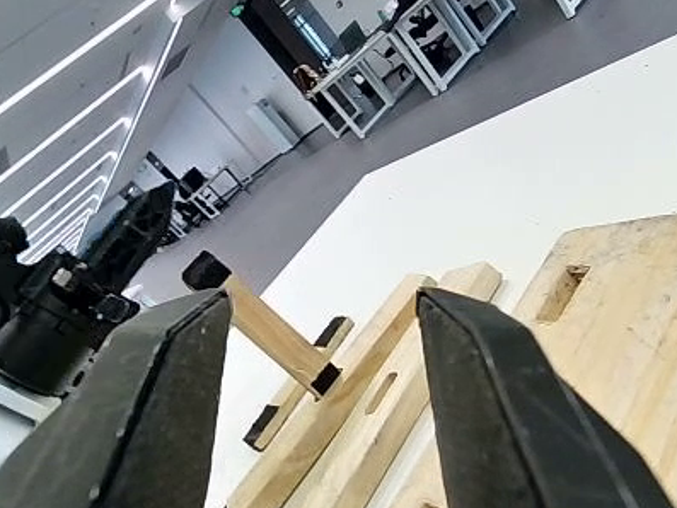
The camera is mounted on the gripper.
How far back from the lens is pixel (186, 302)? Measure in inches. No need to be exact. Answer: Roughly 3 inches.
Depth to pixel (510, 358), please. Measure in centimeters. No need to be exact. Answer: Roughly 7 centimeters.
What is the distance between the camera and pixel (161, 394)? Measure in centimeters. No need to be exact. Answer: Roughly 7 centimeters.
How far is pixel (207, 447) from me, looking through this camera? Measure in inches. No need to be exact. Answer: Roughly 3 inches.
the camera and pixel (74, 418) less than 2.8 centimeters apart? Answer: No.
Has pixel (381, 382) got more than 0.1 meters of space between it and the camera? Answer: Yes.
